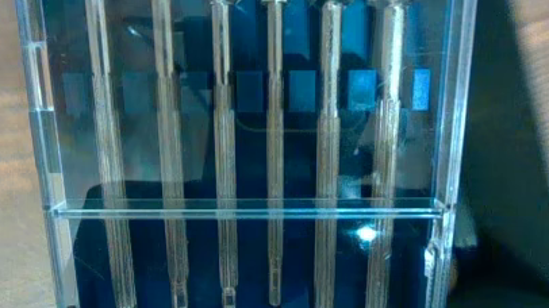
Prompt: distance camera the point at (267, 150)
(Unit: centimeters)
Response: ~8.1 cm

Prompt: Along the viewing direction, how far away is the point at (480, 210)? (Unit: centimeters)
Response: ~23.8 cm

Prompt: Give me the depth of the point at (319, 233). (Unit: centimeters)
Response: ~8.3 cm

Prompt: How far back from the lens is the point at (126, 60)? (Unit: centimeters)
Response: ~7.9 cm

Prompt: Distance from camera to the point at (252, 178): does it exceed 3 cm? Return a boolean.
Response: true

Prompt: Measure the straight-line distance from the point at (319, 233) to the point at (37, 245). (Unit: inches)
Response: ~7.8 in

